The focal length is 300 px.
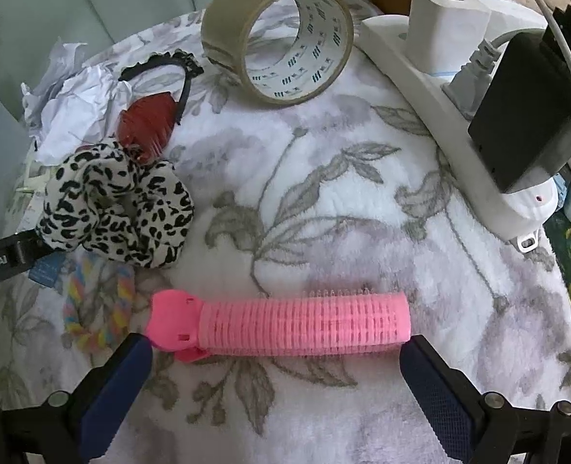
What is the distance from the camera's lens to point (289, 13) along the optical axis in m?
0.263

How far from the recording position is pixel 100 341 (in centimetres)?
13.7

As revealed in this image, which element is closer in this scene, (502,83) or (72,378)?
(502,83)

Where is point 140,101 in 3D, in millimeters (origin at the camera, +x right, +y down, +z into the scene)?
(-96, -90, 171)

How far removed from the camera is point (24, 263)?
0.106 metres

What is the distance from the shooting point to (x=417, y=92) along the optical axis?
158 millimetres

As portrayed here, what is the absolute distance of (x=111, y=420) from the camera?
0.066 meters

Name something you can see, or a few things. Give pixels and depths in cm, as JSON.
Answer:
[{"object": "white power strip", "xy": [408, 70], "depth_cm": 15.7}, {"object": "pink hair roller", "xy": [281, 319], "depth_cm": 11.0}]

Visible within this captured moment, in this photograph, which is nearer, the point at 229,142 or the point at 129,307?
the point at 129,307

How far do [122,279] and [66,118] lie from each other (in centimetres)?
13.3

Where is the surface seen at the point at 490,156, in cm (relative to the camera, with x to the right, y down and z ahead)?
(9.6, -3.6, 11.2)

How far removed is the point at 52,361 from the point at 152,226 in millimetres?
121

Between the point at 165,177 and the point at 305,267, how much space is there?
0.088 m

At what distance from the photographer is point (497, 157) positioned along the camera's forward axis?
0.107m

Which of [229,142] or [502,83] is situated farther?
[229,142]

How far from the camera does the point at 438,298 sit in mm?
122

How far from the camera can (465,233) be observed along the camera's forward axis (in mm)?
133

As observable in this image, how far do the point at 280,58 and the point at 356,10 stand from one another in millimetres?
127
